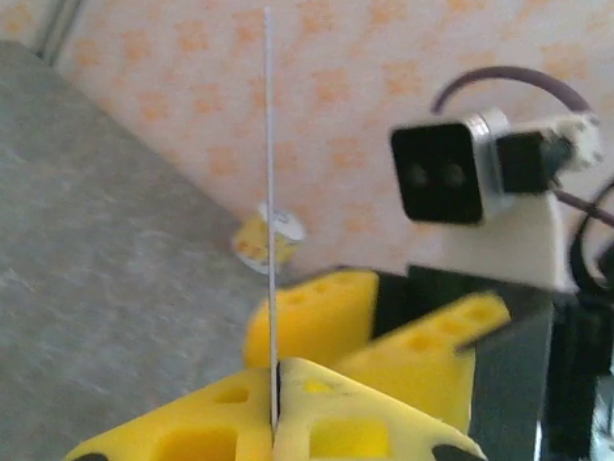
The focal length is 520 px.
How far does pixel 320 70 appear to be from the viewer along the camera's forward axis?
688 mm

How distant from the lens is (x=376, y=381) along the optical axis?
136 mm

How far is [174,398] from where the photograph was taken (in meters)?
0.423

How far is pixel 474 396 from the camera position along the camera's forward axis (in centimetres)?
13.4

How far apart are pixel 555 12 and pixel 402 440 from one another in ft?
2.166

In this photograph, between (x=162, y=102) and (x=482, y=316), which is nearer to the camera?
(x=482, y=316)

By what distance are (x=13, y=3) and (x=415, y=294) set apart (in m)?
0.751

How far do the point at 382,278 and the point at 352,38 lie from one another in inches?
20.97

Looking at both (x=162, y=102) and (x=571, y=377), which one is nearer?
(x=571, y=377)

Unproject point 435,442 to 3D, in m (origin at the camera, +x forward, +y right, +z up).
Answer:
(0.066, 0.016, -0.026)

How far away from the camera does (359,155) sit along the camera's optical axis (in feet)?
2.305

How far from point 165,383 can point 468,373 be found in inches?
13.69

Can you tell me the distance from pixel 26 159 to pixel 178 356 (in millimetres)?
282

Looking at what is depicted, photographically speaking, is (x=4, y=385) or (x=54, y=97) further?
(x=54, y=97)

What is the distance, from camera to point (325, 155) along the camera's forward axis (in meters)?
0.716

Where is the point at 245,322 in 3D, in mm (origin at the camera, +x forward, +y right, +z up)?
(557, -67, -98)

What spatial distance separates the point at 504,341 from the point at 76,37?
833 mm

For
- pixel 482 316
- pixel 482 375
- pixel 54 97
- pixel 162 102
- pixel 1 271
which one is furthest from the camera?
pixel 162 102

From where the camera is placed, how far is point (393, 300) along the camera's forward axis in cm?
21.2

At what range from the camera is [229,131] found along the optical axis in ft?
2.455

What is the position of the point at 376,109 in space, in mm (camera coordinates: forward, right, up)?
(681, 92, 161)

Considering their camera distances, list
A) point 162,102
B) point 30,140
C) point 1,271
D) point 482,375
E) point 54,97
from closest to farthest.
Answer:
point 482,375
point 1,271
point 30,140
point 54,97
point 162,102

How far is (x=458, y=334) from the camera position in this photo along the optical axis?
0.483 ft
